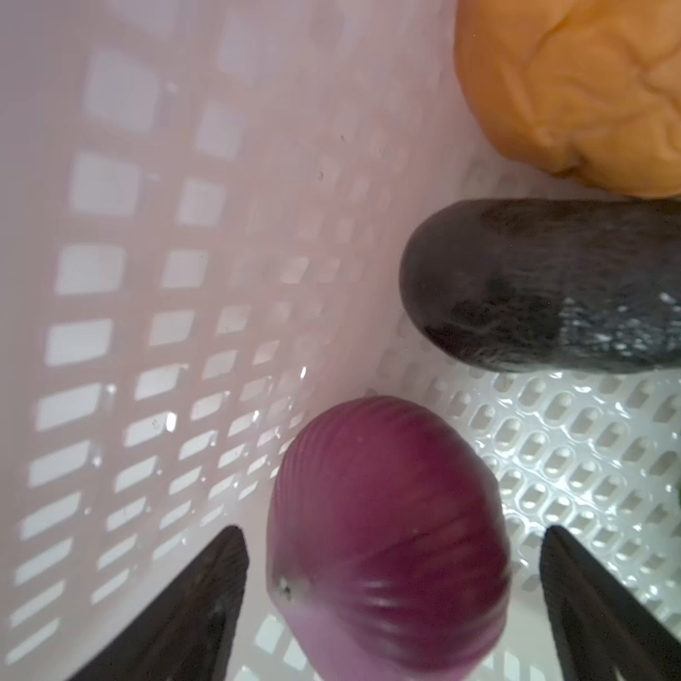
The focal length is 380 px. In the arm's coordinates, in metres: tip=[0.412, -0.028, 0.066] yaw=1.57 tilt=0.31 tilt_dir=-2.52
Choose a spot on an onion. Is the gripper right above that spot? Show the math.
Onion: at (387, 533)
Going straight down, the gripper lands at: (389, 554)
Offset right in the picture ~ 0.001 m
Offset up in the picture ~ 0.012 m
Picture right, in the arm's axes = (cos(yaw), sin(yaw)) = (cos(1.57), sin(1.57)) = (0.001, 1.000)
Picture up, in the arm's axes = (-sin(yaw), cos(yaw)) = (-1.000, 0.001)
Move = offset right * picture right + offset up * picture up = 0.001 * (0.001, 1.000) + 0.012 * (-1.000, 0.001) = (-0.012, 0.001) m
Goal = tip + move = (0.412, -0.028) + (-0.012, 0.001) = (0.400, -0.027) m
Distance to move = sqrt((-0.012)**2 + 0.001**2) = 0.012 m
Lined up (within 0.02 m)? 0.012 < 0.02, so yes
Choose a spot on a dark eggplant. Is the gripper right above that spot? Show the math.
Dark eggplant: at (625, 287)
Going straight down, the gripper lands at: (389, 554)
Offset right in the picture ~ 0.047 m
Offset up in the picture ~ 0.062 m
Picture right, in the arm's axes = (cos(yaw), sin(yaw)) = (cos(1.57), sin(1.57)) = (0.001, 1.000)
Picture up, in the arm's axes = (-sin(yaw), cos(yaw)) = (-1.000, 0.001)
Move = offset right * picture right + offset up * picture up = 0.047 * (0.001, 1.000) + 0.062 * (-1.000, 0.001) = (-0.062, 0.047) m
Goal = tip + move = (0.412, -0.028) + (-0.062, 0.047) = (0.350, 0.019) m
Distance to move = sqrt((-0.062)**2 + 0.047**2) = 0.078 m
Lined up (within 0.02 m)? 0.078 >= 0.02, so no
